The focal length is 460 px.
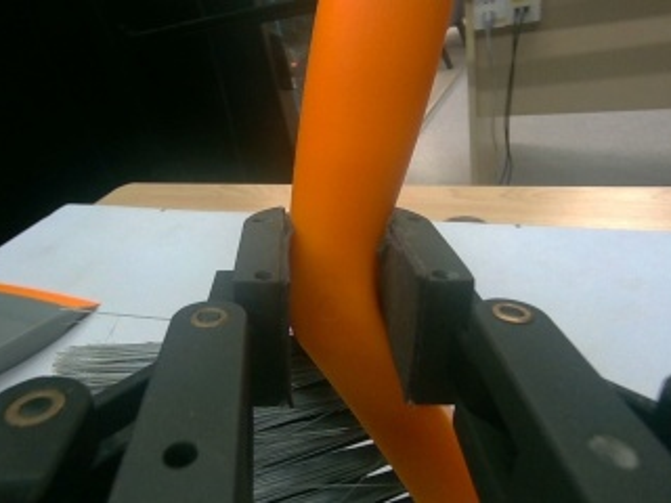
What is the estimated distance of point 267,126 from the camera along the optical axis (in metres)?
1.60

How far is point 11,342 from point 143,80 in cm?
127.6

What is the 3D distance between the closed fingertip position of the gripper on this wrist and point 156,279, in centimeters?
35.2

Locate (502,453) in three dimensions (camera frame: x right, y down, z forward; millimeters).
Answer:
(23, 28, 66)

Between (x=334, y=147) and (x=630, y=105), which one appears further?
(x=630, y=105)

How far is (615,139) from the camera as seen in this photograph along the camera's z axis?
1579 millimetres

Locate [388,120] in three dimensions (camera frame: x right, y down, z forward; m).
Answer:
(0.010, -0.024, 0.085)

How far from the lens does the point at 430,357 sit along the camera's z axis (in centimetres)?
8.1

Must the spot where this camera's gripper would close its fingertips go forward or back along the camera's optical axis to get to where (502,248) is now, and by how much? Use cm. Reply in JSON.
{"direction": "forward", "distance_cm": 24.9}

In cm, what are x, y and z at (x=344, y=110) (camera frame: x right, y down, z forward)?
(0.2, -2.6, 8.4)

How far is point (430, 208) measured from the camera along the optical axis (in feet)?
1.51

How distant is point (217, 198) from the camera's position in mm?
584

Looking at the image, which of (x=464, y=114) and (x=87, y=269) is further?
(x=464, y=114)

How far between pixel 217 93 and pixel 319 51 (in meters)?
1.57

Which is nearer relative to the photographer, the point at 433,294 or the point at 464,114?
the point at 433,294

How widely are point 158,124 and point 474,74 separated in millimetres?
1016

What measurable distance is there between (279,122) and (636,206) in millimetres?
1363

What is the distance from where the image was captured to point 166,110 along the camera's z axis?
145.9 centimetres

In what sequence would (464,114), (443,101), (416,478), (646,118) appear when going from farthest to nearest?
1. (443,101)
2. (464,114)
3. (646,118)
4. (416,478)

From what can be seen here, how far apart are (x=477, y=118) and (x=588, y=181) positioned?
397mm

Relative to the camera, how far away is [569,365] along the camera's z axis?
0.06 m

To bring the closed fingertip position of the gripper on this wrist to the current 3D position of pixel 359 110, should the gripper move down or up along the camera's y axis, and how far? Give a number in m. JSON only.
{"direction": "up", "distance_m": 0.032}

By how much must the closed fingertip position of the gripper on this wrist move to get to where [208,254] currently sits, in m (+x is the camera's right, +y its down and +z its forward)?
(-0.125, -0.003, 0.328)

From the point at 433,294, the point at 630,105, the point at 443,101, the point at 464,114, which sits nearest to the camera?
the point at 433,294

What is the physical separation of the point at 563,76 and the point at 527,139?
27.7cm

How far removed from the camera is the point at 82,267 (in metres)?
0.47

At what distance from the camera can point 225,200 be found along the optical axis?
57.0 centimetres
